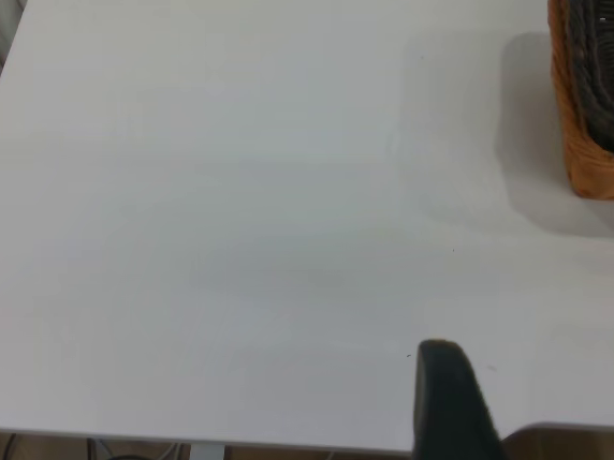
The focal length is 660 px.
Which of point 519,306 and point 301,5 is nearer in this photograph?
point 519,306

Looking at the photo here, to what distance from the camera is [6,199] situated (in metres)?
0.543

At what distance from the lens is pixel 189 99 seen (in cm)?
59.2

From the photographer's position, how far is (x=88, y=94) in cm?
59.2

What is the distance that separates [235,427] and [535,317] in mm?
238

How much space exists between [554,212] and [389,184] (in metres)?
0.138

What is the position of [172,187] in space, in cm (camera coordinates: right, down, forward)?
(-11.2, -3.6, 55.1)

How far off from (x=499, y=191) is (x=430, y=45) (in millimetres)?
166

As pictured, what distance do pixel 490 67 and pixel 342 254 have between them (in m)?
0.241

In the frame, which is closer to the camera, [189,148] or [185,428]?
[185,428]

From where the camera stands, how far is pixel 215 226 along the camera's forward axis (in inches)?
21.04

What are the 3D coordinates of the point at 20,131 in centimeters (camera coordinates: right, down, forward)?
(-24.6, -8.5, 57.4)

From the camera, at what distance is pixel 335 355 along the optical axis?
0.486m

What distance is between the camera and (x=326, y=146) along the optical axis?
1.875 ft

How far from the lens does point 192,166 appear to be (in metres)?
0.560

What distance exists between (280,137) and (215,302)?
0.529 feet

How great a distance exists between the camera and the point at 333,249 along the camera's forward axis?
527mm

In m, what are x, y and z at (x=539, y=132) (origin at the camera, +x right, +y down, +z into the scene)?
(0.205, -0.086, 0.582)

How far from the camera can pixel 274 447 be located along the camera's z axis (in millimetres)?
457

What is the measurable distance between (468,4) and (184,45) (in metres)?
0.280
